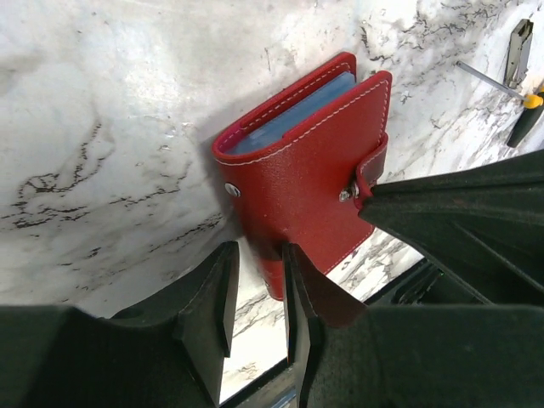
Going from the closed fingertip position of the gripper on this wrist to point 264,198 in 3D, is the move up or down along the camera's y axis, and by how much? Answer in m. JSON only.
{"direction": "up", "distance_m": 0.022}

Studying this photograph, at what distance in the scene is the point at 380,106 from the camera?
13.5 centimetres

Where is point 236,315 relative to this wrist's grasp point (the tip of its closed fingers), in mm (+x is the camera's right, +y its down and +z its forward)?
(-15, 42, 40)

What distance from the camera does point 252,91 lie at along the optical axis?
115mm

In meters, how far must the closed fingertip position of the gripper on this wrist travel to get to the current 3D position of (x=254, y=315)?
0.072

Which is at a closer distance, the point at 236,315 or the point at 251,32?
the point at 251,32

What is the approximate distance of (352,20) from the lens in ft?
0.422

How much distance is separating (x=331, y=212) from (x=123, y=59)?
4.13 inches

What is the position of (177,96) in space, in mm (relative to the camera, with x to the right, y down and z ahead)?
(-29, -33, 98)

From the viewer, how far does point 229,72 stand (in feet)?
0.346

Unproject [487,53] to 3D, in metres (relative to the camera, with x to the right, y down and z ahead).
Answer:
(0.147, -0.107, 0.228)

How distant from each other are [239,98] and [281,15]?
2.9 cm

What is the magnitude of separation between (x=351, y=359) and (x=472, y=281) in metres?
0.133

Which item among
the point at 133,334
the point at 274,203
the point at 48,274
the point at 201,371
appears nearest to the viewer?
the point at 133,334

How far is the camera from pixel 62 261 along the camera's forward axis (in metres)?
0.101

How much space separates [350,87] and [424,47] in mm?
73

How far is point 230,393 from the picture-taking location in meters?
0.243

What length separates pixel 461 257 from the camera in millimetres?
147

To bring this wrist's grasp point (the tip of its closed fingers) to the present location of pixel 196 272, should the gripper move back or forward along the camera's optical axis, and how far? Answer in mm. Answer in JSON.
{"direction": "back", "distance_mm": 45}

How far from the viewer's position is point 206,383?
8.2 cm

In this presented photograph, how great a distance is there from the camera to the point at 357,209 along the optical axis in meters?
0.172

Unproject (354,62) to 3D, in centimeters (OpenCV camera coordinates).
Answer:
(3.3, -6.0, 13.7)

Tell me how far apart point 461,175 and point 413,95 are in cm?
7.9

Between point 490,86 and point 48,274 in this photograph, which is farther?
point 490,86

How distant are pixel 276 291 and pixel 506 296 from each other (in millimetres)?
105

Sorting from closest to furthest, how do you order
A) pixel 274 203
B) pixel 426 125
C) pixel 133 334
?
1. pixel 133 334
2. pixel 274 203
3. pixel 426 125

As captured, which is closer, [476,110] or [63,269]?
[63,269]
